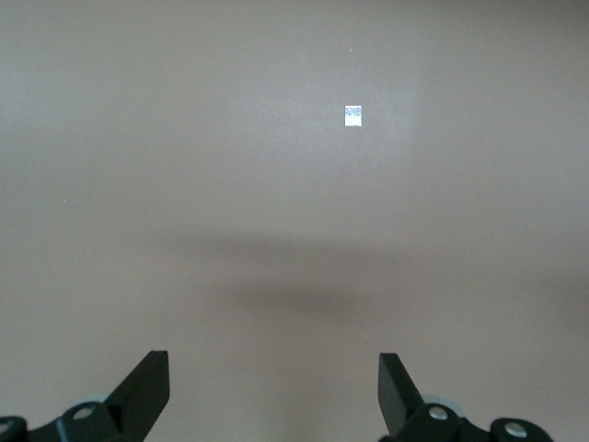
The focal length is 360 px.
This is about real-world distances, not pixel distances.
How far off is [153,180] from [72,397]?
424 mm

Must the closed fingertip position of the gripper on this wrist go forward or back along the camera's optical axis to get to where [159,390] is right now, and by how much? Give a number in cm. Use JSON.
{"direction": "back", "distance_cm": 2.2}

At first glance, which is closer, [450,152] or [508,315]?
[450,152]

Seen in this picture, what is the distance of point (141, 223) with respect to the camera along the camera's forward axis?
57.7 centimetres

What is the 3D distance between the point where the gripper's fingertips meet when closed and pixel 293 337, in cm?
45.0

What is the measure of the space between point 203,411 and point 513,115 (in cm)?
69.9

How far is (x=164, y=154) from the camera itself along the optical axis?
1.826 ft

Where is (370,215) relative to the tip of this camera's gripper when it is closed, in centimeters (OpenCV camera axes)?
(12.4, -7.6, 39.3)

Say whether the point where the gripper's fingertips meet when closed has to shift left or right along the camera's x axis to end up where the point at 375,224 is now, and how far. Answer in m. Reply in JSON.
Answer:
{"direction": "right", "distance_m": 0.133}

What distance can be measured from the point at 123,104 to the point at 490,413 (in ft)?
2.58

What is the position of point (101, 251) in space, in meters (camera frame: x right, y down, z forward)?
(-0.324, 0.044, 0.588)

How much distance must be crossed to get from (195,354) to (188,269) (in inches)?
5.93

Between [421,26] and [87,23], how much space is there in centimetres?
49.3

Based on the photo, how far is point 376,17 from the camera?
0.51 metres

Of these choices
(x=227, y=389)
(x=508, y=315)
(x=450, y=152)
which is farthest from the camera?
(x=227, y=389)

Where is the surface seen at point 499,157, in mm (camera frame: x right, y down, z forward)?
(304, -101, 534)

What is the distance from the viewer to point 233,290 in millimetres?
588

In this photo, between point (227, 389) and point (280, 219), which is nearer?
point (280, 219)

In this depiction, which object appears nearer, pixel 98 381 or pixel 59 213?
pixel 59 213

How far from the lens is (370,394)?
606 millimetres

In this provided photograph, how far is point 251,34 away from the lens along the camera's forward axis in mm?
522

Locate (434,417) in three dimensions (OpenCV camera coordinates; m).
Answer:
(0.040, 0.055, 0.102)

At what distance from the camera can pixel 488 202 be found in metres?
0.55

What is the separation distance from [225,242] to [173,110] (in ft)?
0.72

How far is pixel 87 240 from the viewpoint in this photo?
1.921 feet

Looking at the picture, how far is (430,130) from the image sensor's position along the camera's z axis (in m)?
0.53

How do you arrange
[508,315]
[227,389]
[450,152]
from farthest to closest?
1. [227,389]
2. [508,315]
3. [450,152]
